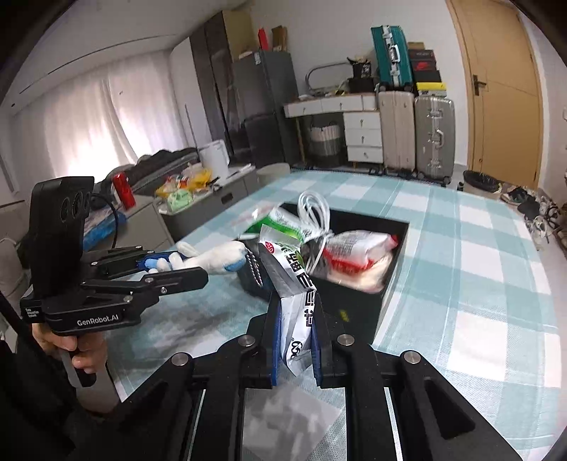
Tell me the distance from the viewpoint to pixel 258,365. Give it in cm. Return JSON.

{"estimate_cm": 6.9}

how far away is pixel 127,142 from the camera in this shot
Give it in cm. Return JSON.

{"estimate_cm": 229.1}

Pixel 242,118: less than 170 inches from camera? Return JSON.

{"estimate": true}

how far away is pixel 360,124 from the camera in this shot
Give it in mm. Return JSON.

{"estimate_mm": 1638}

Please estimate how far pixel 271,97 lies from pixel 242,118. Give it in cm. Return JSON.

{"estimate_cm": 57.3}

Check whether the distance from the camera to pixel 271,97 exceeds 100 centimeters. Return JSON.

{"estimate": true}

